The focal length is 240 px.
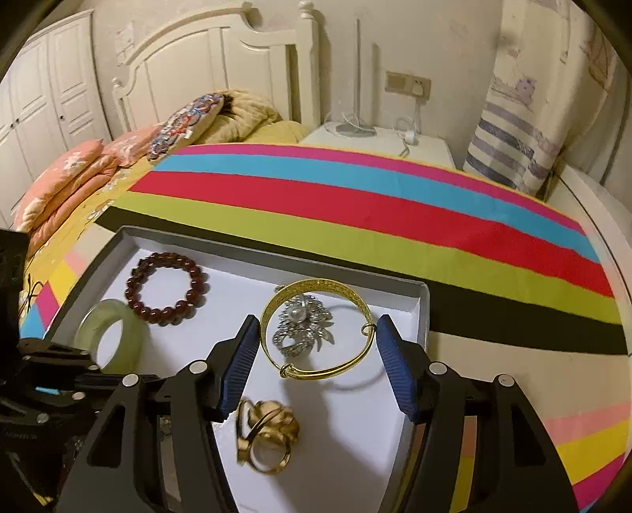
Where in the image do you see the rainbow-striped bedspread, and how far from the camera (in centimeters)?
(355,205), 24.7 centimeters

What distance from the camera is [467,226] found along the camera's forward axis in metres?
0.222

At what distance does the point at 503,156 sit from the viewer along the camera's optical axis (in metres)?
0.476

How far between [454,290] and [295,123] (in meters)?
0.957

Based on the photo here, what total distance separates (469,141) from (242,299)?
1029 mm

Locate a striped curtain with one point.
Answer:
(525,133)

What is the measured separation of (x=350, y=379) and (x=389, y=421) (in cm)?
3.6

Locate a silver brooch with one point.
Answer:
(301, 325)

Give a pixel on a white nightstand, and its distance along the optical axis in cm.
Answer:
[379, 142], 73.5 cm

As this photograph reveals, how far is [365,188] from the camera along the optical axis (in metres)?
0.270

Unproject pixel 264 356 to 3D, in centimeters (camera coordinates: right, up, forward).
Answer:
(-3.4, -6.0, 14.2)

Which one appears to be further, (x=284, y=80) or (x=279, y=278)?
(x=284, y=80)

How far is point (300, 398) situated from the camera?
0.123 m

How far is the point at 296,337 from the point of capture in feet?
0.472

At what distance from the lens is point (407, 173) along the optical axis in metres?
0.296

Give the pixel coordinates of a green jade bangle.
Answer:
(106, 336)

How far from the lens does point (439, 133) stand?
79.5cm

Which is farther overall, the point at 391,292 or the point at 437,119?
the point at 437,119

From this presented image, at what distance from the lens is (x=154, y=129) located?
992 millimetres

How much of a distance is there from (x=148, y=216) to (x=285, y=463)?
315mm

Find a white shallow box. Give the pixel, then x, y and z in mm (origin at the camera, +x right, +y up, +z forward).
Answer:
(422,306), at (62, -27, 135)

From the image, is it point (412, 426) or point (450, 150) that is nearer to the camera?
point (412, 426)

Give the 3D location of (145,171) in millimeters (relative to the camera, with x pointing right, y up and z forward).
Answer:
(-727, 380, 789)
